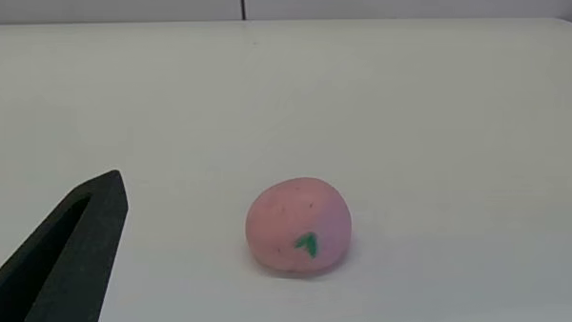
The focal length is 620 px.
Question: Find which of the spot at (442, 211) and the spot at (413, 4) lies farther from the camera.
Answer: the spot at (413, 4)

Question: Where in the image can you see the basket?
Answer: I can't spot any basket.

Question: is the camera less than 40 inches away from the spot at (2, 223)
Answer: yes

